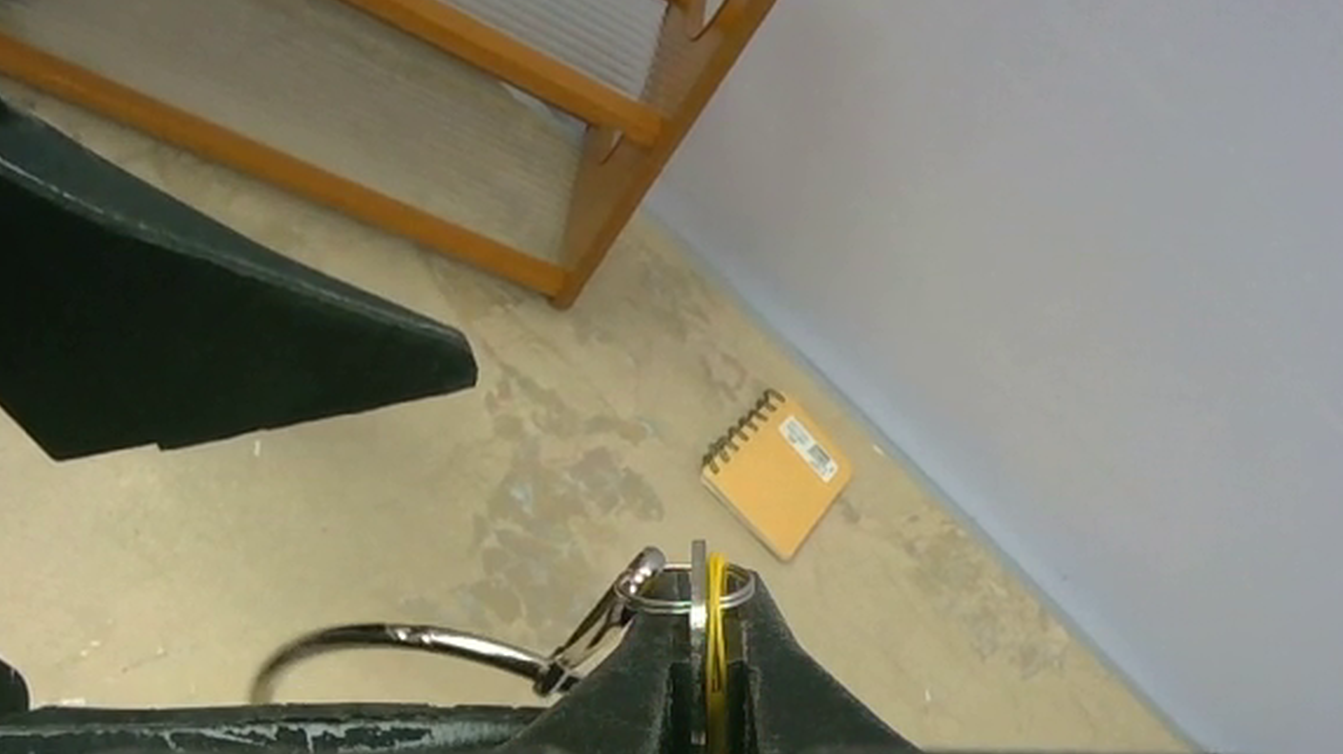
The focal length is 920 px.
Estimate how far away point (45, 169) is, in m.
0.129
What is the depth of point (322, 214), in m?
0.533
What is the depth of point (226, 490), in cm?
44.2
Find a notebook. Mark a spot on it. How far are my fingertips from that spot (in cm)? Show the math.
Where the fingertips would meet: at (709, 587), depth ≈ 15.0 cm
Notebook: at (776, 467), depth ≈ 61.6 cm
Ahead = object depth - fingertip depth = 61.6 - 15.0 = 46.6 cm
Right of the fingertips ≈ 4.2 cm
Down from the fingertips ≈ -3.1 cm
Total distance = √(ahead² + right² + down²) = √(46.6² + 4.2² + (-3.1)²) = 46.9 cm
